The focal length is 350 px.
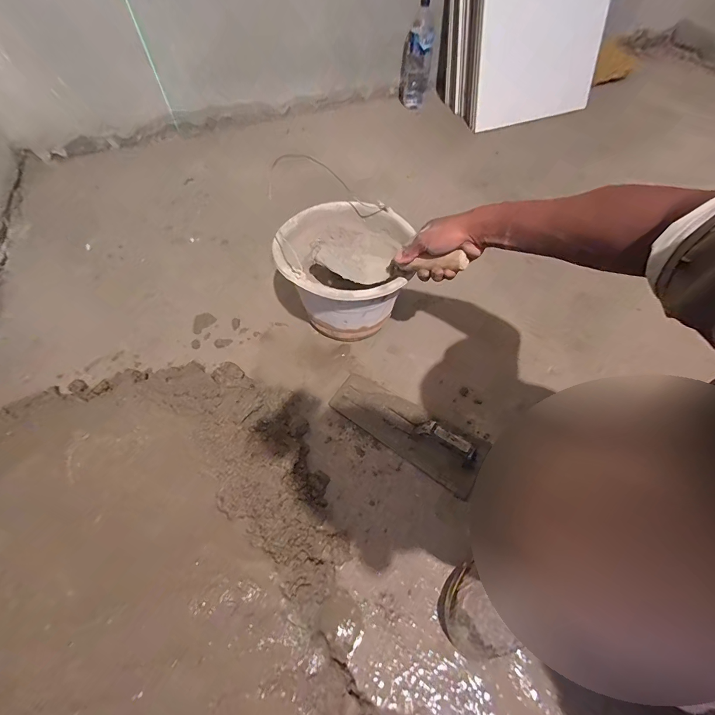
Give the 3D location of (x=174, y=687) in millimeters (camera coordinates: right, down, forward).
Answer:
(-229, 413, 441)

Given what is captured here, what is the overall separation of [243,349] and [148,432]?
24.7cm

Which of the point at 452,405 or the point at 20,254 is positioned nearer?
the point at 452,405

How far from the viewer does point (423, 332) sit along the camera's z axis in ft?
2.594

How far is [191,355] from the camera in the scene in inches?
30.29

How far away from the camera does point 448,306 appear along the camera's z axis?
0.814 m

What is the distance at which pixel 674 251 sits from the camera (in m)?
0.262

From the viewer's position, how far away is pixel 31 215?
1.035m

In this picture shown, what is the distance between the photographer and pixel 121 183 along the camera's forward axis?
1110mm

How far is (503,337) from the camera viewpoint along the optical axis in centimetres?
77.3

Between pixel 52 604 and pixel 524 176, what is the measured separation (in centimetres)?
151.0

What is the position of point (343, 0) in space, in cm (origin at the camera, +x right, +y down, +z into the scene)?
(-4.5, -116.9, 115.3)

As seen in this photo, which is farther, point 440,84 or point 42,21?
point 440,84

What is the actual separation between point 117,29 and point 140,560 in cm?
138.6

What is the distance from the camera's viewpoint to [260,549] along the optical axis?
524 millimetres

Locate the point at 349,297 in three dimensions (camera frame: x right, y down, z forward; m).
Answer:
(-0.014, -0.103, 0.606)

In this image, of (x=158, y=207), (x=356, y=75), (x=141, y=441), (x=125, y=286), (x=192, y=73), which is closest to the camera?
(x=141, y=441)

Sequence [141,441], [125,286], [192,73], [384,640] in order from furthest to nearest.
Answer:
[192,73] → [125,286] → [141,441] → [384,640]

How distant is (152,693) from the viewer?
43.6cm

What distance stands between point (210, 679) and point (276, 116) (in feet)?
5.217

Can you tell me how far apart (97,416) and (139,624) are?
359 millimetres

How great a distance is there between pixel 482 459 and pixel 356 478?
0.730 ft

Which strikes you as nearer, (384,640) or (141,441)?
(384,640)
